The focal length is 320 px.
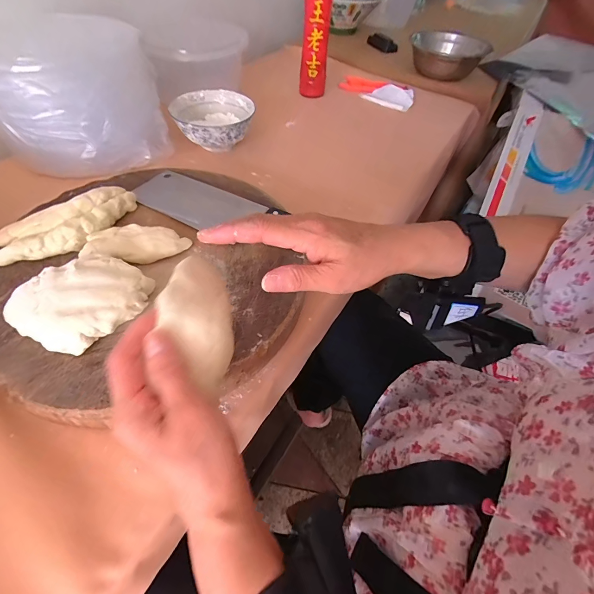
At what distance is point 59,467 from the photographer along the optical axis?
263 millimetres

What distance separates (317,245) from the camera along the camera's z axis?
232 millimetres

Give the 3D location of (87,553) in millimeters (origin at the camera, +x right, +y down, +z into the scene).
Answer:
(-153, 188, 233)

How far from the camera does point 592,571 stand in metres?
0.153

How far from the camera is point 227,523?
7.09 inches

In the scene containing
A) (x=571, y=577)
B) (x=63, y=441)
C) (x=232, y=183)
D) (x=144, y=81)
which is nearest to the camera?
(x=571, y=577)

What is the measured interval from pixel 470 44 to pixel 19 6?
117.4 centimetres

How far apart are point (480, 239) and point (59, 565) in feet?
1.331

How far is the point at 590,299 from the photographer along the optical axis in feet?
0.763

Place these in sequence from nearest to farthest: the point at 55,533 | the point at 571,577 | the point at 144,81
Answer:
the point at 571,577 < the point at 55,533 < the point at 144,81

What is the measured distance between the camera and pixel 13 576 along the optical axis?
220 millimetres

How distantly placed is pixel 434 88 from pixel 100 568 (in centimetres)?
109.9

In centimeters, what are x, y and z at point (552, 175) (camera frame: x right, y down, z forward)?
(48.5, -23.1, 60.5)

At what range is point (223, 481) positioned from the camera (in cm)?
18.5

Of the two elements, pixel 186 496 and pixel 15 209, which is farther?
pixel 15 209

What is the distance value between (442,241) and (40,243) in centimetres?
40.9

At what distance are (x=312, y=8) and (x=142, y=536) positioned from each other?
880mm

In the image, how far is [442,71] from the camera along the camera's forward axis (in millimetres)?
810

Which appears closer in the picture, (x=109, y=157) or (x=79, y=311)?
(x=79, y=311)

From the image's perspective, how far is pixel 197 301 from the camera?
23.0 centimetres

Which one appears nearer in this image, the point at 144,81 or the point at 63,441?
the point at 63,441

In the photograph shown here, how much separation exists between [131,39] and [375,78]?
612 mm

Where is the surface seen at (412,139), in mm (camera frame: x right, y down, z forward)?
(294, -402, 811)
